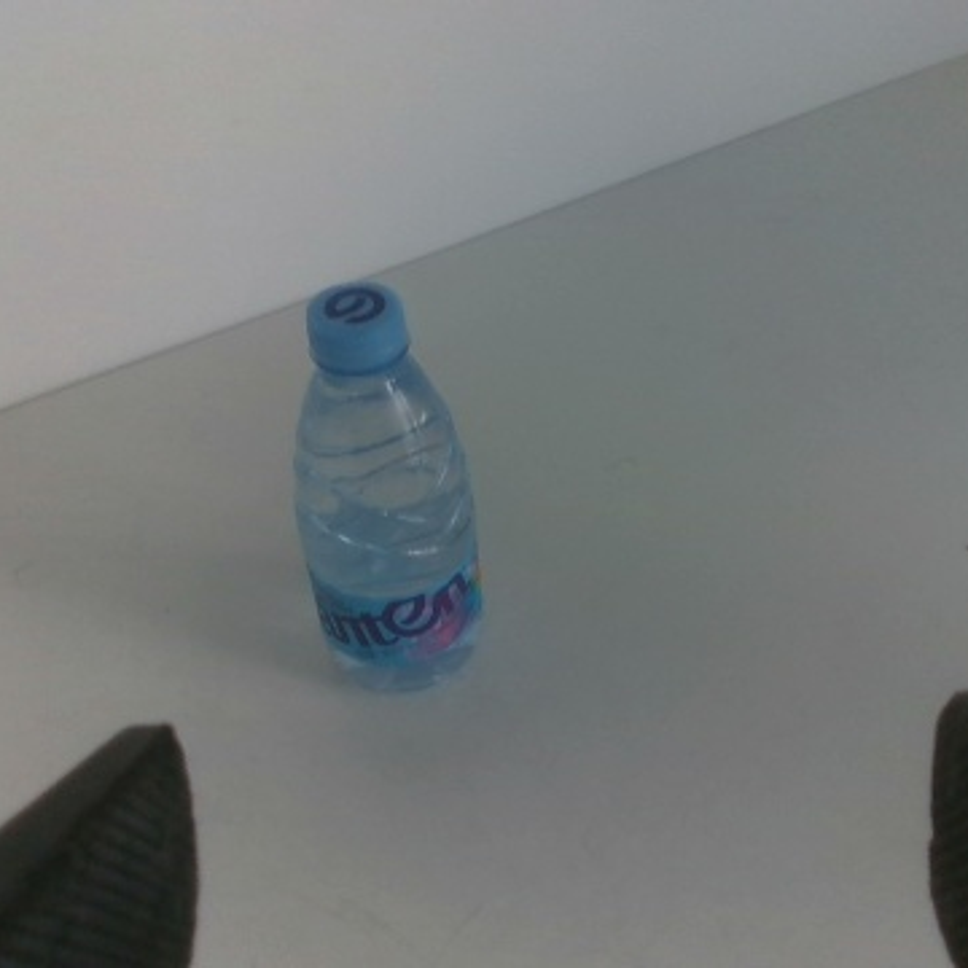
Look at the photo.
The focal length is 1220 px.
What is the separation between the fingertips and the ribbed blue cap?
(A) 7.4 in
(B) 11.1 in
B
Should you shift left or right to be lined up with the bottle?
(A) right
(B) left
B
